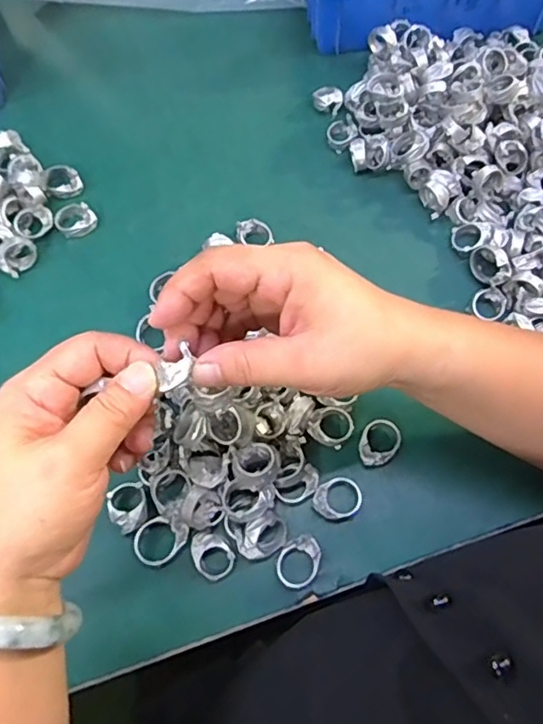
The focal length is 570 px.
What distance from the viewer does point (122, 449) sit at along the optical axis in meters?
0.28

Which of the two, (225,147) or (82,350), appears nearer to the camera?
(82,350)

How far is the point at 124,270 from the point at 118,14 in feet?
0.91

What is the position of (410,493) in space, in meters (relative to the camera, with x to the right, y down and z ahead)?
(0.091, 0.083, 0.369)

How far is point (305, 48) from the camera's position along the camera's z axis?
500mm

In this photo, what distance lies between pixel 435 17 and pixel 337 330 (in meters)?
0.38

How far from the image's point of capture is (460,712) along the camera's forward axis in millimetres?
200

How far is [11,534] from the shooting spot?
0.23 metres

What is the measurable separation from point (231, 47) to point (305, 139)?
129 millimetres

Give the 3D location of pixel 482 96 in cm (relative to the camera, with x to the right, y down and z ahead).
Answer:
(16.1, -20.3, 40.5)

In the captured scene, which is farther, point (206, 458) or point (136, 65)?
point (136, 65)

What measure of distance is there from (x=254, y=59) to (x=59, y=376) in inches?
15.13

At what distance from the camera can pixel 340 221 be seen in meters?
0.44

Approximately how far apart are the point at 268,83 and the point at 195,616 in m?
0.43

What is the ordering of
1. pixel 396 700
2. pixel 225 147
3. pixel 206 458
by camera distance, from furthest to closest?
pixel 225 147, pixel 206 458, pixel 396 700

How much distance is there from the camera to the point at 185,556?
354mm

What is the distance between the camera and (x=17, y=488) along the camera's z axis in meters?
0.23

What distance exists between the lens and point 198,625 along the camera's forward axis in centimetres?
34.8

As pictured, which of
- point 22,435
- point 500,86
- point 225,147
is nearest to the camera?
point 22,435

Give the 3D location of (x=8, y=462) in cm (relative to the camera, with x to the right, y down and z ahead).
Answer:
(-10.1, 3.7, 23.5)

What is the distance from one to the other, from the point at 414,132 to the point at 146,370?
0.30 m

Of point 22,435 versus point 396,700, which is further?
point 22,435

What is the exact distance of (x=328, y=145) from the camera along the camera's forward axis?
0.46 meters
